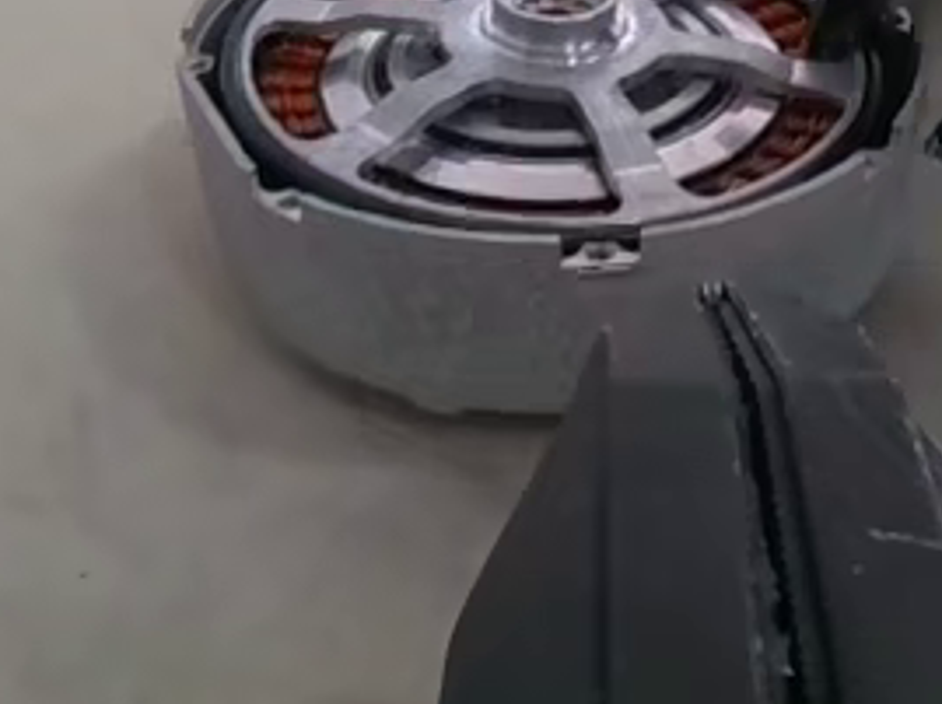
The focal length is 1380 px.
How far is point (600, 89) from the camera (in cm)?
15.9
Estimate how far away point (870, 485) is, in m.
0.069
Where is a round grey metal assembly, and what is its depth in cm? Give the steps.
Position in the image: (488, 120)
Endpoints: (197, 148), (915, 148)
Span in pixels = 915 − 197 = 718 px
Real span ≈ 8.1 cm
Depth = focal length × real span / span in pixels = 1380 × 8.1 / 718 = 15.6 cm
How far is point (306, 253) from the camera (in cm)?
14.6
